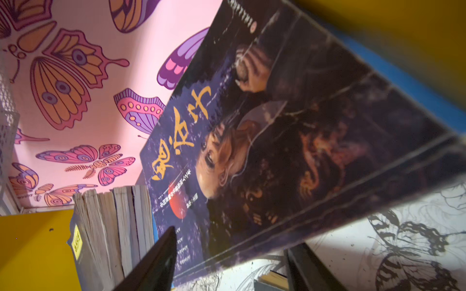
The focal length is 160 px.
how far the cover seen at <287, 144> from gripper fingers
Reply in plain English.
About 0.059 metres from the cover seen at <287, 144>.

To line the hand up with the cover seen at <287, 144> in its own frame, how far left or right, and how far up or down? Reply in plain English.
Shift 0.029 metres to the right and 0.050 metres up.

